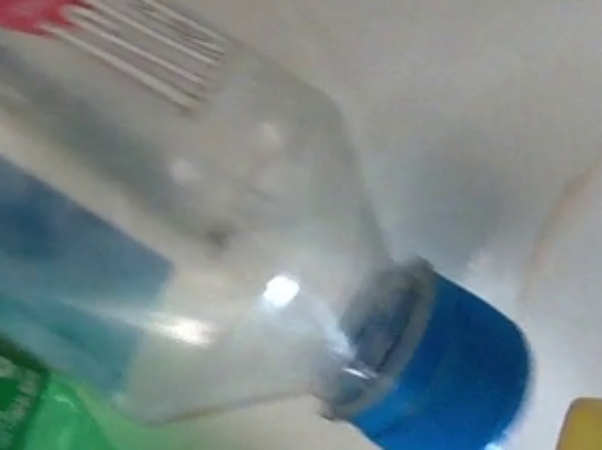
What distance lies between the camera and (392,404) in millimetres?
129

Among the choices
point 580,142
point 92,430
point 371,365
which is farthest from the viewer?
point 92,430

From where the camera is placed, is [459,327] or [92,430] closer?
[459,327]

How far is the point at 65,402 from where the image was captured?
6.77 inches

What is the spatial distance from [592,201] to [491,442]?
50 millimetres

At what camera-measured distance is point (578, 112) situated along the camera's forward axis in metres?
0.15

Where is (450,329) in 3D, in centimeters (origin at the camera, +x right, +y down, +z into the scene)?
(2.2, 1.6, 13.0)

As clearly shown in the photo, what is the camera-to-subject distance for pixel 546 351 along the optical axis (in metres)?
0.17

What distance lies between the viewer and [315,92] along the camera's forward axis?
0.14 m

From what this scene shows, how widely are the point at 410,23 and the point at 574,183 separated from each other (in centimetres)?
4.2

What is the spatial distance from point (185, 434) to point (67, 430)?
0.112 ft

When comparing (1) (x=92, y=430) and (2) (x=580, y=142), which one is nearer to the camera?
(2) (x=580, y=142)

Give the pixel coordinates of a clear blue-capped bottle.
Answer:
(25, 148)

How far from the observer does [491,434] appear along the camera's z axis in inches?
5.20

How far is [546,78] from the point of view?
145 mm

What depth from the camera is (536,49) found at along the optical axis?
0.14 metres

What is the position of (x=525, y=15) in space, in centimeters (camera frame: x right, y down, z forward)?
(3.8, -3.6, 14.0)
